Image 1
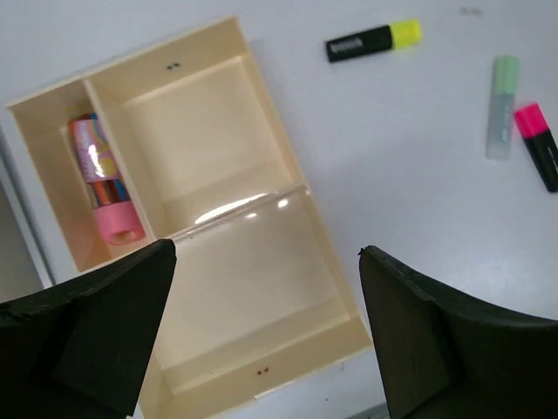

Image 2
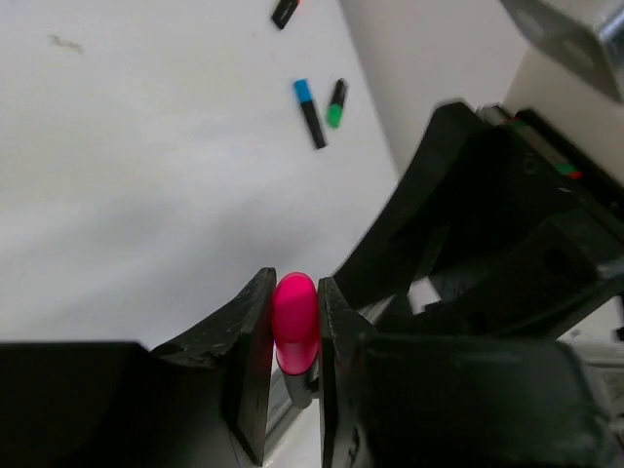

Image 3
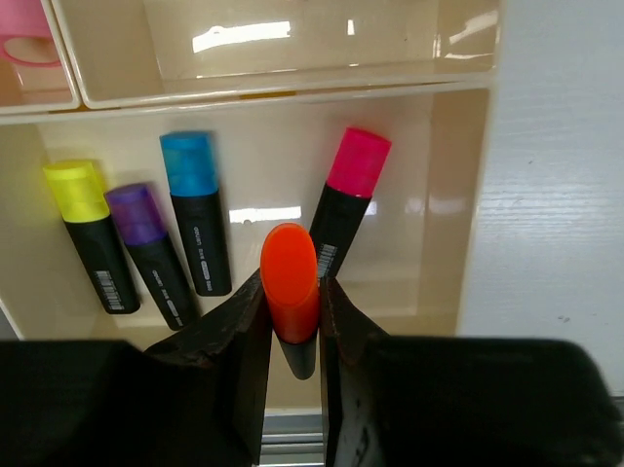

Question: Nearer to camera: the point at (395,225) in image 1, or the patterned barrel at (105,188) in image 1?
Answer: patterned barrel at (105,188) in image 1

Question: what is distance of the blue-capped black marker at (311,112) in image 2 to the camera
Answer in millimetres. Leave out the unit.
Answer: 574

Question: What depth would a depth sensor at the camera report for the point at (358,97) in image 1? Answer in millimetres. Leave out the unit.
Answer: 387

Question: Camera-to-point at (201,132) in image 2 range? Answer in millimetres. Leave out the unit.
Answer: 426

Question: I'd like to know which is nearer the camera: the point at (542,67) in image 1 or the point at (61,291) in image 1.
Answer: point at (61,291) in image 1

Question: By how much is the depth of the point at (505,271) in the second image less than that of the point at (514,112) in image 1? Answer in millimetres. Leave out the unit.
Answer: 271

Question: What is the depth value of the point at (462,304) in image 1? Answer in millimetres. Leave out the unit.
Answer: 82

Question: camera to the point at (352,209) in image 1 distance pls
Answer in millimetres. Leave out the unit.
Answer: 387

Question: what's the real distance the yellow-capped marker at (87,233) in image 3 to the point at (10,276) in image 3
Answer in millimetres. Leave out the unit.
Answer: 45

